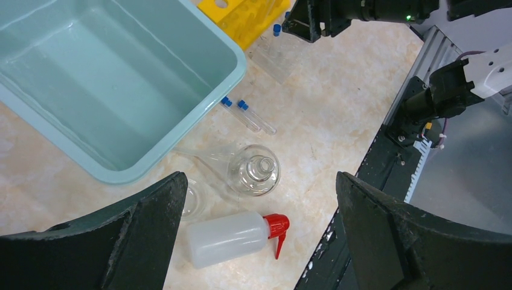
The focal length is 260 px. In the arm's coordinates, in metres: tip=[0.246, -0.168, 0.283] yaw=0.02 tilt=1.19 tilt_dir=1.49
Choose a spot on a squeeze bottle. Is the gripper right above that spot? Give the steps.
Squeeze bottle: pixel (226, 238)
Where the gripper would land: (213, 209)
Gap right in the image ~ 0.015 m
Gap up in the image ~ -0.040 m
Image right, in the arm's axes = (cos(yaw), sin(yaw)) = (cos(0.02), sin(0.02)) = (1.000, 0.020)
Image up, in the arm's axes = (-sin(yaw), cos(yaw)) = (-0.020, 1.000)
Move = gap right * image right + gap up * image up = 0.015 * (1.000, 0.020) + (-0.040) * (-0.020, 1.000) = (0.016, -0.040) m
New position = tip + move = (0.246, -0.168) + (0.016, -0.040) = (0.262, -0.208) m
Distance to move = sqrt(0.016**2 + (-0.040)**2) = 0.043 m
Lined up (within 0.02 m)? 0.043 >= 0.02, so no
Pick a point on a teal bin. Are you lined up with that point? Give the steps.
Teal bin: pixel (119, 67)
Where the gripper would land: (213, 209)
Gap right in the image ~ -0.160 m
Gap up in the image ~ 0.210 m
Image right, in the arm's axes = (cos(yaw), sin(yaw)) = (cos(0.02), sin(0.02)) = (1.000, 0.020)
Image up, in the arm's axes = (-sin(yaw), cos(yaw)) = (-0.020, 1.000)
Move = gap right * image right + gap up * image up = -0.160 * (1.000, 0.020) + 0.210 * (-0.020, 1.000) = (-0.164, 0.207) m
New position = tip + move = (0.246, -0.168) + (-0.164, 0.207) = (0.082, 0.039) m
Distance to move = sqrt((-0.164)**2 + 0.207**2) = 0.264 m
Lined up (within 0.02 m)? 0.264 >= 0.02, so no
